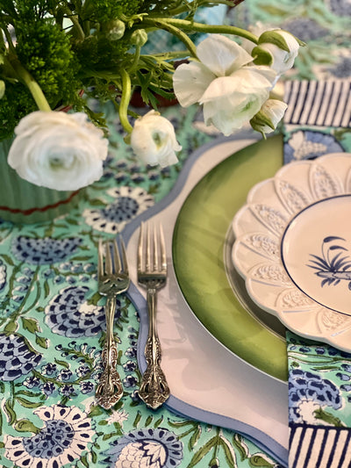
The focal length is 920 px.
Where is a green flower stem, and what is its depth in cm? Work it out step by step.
Position in the image: (201, 27)
Edges: (144, 18), (256, 36)
Span in pixels = sqrt((256 - 144)^2 + (36 - 18)^2) = 113 px
Actual span: about 9.9 cm
Distance = focal length * actual span / span in pixels = 920 * 9.9 / 113 = 80.6 cm
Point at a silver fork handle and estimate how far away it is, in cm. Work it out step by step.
Position in the image: (153, 357)
Edges: (151, 288), (154, 408)
Span in pixels = sqrt((154 - 151)^2 + (408 - 288)^2) = 120 px
Actual span: about 11.0 cm
Distance = focal length * actual span / span in pixels = 920 * 11.0 / 120 = 84.3 cm
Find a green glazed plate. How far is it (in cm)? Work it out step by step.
Position in the image: (210, 256)
Edges: (220, 163), (234, 353)
Span in pixels = sqrt((234 - 220)^2 + (353 - 163)^2) = 191 px
Actual span: about 19.3 cm
Distance = focal length * actual span / span in pixels = 920 * 19.3 / 191 = 93.0 cm
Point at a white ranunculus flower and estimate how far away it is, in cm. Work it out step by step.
Position in the image: (224, 83)
Edges: (184, 63), (261, 104)
Span in pixels = sqrt((261 - 184)^2 + (104 - 63)^2) = 87 px
Actual span: about 7.2 cm
Distance = focal length * actual span / span in pixels = 920 * 7.2 / 87 = 76.1 cm
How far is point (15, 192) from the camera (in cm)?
97.9
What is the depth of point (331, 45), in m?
1.258
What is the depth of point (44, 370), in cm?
87.3
